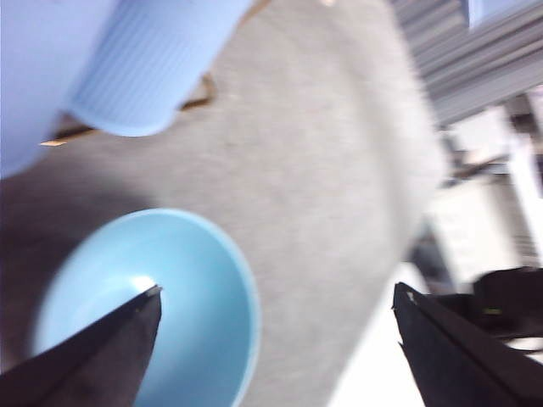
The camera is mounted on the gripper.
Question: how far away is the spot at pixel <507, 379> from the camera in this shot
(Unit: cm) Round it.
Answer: The spot at pixel <507, 379> sits about 7 cm away.

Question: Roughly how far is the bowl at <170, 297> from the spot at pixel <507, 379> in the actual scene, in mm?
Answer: Roughly 207 mm.

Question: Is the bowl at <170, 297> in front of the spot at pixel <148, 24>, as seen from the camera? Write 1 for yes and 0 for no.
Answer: 0

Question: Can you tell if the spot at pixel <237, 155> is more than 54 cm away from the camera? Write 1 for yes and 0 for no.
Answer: 0

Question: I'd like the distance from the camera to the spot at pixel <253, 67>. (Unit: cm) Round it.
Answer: Depth: 41 cm.

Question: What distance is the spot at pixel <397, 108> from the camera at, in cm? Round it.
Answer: 71 cm or so.

